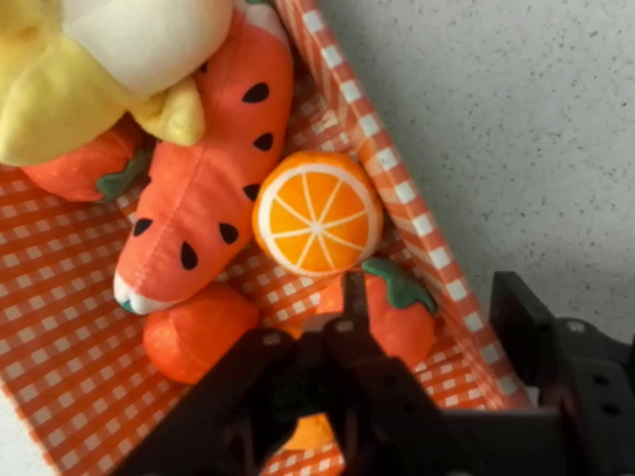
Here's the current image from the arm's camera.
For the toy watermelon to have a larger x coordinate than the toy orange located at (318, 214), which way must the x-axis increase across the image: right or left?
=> left
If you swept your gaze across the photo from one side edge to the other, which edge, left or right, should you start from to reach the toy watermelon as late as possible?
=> right
